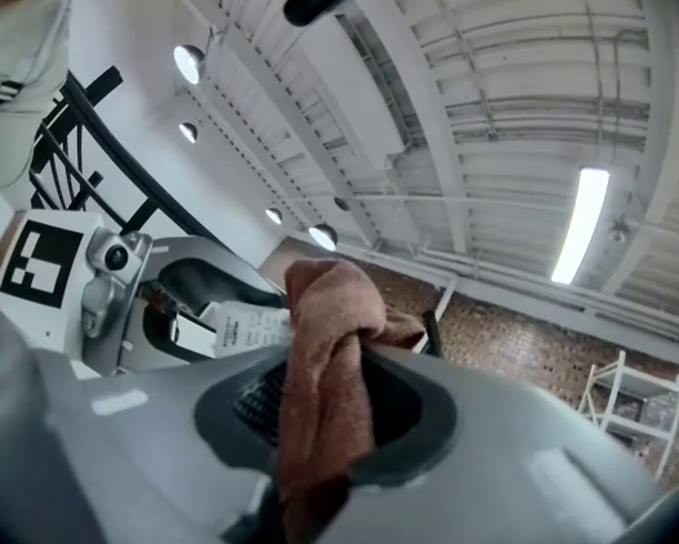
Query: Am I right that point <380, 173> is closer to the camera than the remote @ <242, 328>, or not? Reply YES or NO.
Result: NO.
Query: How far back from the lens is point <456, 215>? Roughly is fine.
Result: Roughly 1.95 meters.
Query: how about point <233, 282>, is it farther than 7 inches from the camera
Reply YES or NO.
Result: NO.
